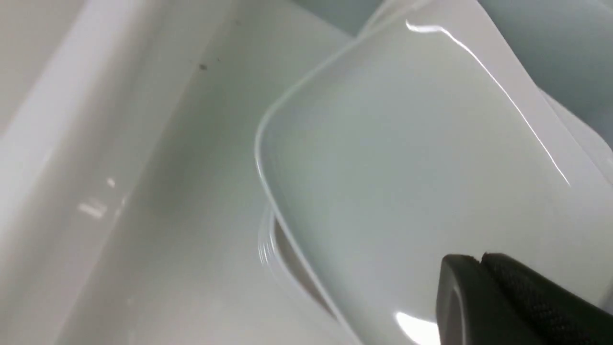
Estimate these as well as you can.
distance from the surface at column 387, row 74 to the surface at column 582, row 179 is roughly 18.1 centimeters
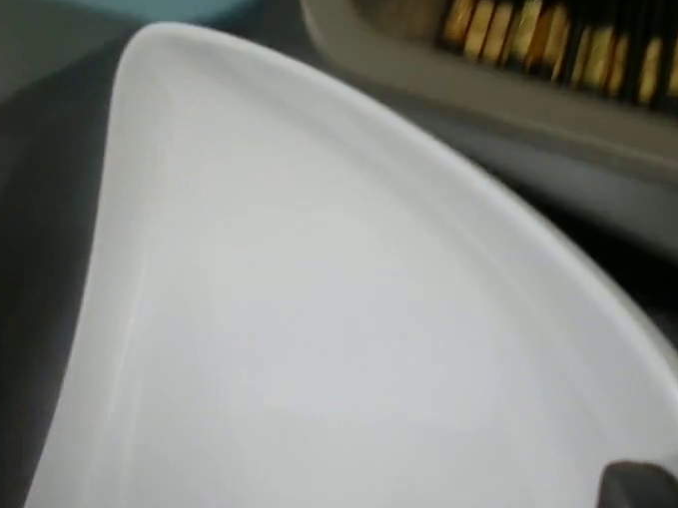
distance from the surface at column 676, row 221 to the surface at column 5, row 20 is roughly 27.5 centimeters
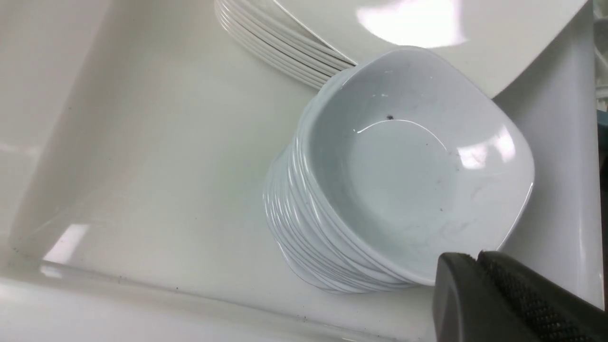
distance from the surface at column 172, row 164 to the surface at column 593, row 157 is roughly 30.5 centimeters
